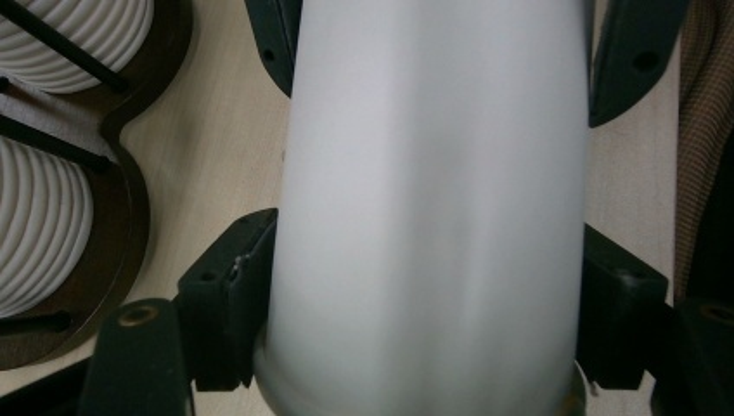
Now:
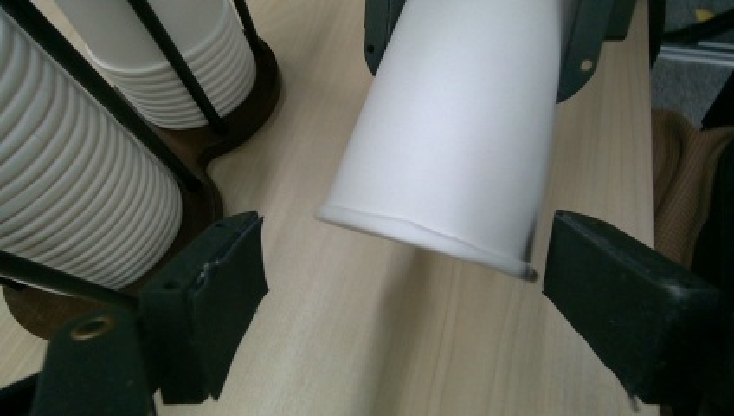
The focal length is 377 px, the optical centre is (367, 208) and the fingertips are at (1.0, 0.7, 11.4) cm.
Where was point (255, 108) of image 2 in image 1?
[161, 50]
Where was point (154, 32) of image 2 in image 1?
out of view
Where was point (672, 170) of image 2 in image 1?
[702, 56]
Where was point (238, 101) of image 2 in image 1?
[134, 46]
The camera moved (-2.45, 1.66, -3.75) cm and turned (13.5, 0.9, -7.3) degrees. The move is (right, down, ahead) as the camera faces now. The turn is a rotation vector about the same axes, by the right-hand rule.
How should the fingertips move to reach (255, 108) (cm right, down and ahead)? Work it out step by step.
In image 1: (161, 50)
Lens distortion: small
Corrected for the turn = (161, 50) rotated by (-13.5, -0.9, 7.3) degrees = (184, 123)
Shift in x = 184 - 255 = -71 px
Pixels from centre = 184 - 367 = -183 px
Depth = (focal length * move right - pixels from centre * move ahead) / shift = (377 * (-2.45) - (-183) * (-3.75)) / (-71) = (-923.65 - 686.25) / (-71) = -1609.9 / (-71) = 22.7 cm
Right of the camera = (x - centre x) * depth / focal length = (255 - 367) * 22.7 / 377 = -6.7 cm
Down from the camera = (y - centre y) * depth / focal length = (108 - 208) * 22.7 / 377 = -6.0 cm
Offset = (right, down, depth) - fingertips = (-6.7, -6.0, 22.7) - (1.0, 0.7, 11.4) = (-7.7, -6.7, 11.3) cm
Between the fingers? no
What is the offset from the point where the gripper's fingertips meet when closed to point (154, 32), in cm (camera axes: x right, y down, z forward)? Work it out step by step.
In image 1: out of view, so can't triangulate
Depth: about 15.5 cm
Right of the camera = (x - centre x) * depth / focal length = (154 - 367) * 15.5 / 377 = -8.8 cm
Down from the camera = (y - centre y) * depth / focal length = (32 - 208) * 15.5 / 377 = -7.2 cm
Offset = (right, down, depth) - fingertips = (-8.8, -7.2, 15.5) - (1.0, 0.7, 11.4) = (-9.8, -7.9, 4.1) cm
Between the fingers? no
